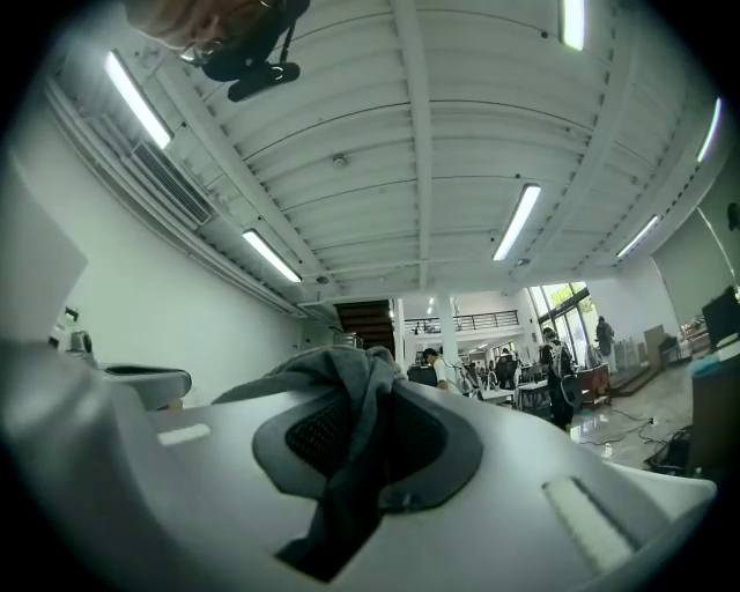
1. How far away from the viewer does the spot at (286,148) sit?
119 centimetres.
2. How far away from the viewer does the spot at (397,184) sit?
158 centimetres.
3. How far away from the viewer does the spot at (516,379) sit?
267 centimetres.
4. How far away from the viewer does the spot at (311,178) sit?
150 centimetres.
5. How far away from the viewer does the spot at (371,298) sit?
351 centimetres.
